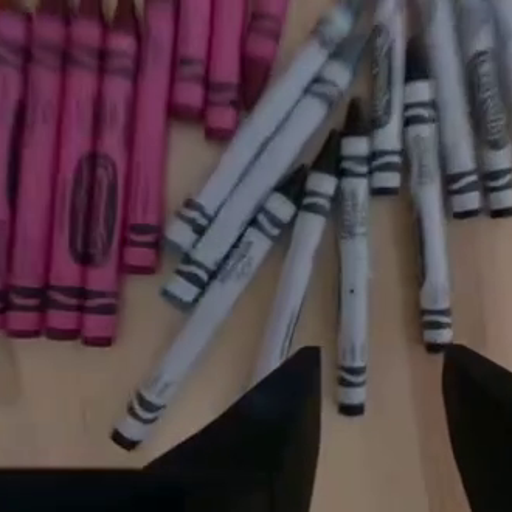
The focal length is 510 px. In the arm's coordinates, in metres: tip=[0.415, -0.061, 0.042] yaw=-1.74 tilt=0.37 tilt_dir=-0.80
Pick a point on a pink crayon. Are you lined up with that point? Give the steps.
Pink crayon: at (83, 61)
Spot straight below the gripper: (335, 334)
Gap right in the image ≈ -0.067 m
Gap up in the image ≈ 0.072 m
Image right, in the arm's axes = (cos(yaw), sin(yaw)) = (cos(-1.74), sin(-1.74)) = (-0.168, -0.986)
Image up, in the arm's axes = (-sin(yaw), cos(yaw)) = (0.986, -0.168)
Move = gap right × image right + gap up × image up = -0.067 × (-0.168, -0.986) + 0.072 × (0.986, -0.168) = (0.082, 0.054) m
New position = tip + move = (0.415, -0.061) + (0.082, 0.054) = (0.497, -0.007) m
Length of the move = √(0.082² + 0.054²) = 0.098 m
Lined up (within 0.02 m)? 0.098 ≥ 0.02, so no
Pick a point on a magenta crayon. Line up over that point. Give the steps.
Magenta crayon: at (10, 24)
Spot straight below the gripper: (335, 334)
Gap right in the image ≈ -0.083 m
Gap up in the image ≈ 0.079 m
Image right, in the arm's axes = (cos(yaw), sin(yaw)) = (cos(-1.74), sin(-1.74)) = (-0.168, -0.986)
Image up, in the arm's axes = (-sin(yaw), cos(yaw)) = (0.986, -0.168)
Move = gap right × image right + gap up × image up = -0.083 × (-0.168, -0.986) + 0.079 × (0.986, -0.168) = (0.092, 0.069) m
New position = tip + move = (0.415, -0.061) + (0.092, 0.069) = (0.507, 0.008) m
Length of the move = √(0.092² + 0.069²) = 0.115 m
Lined up to begin with (within 0.02 m)? 0.115 ≥ 0.02, so no
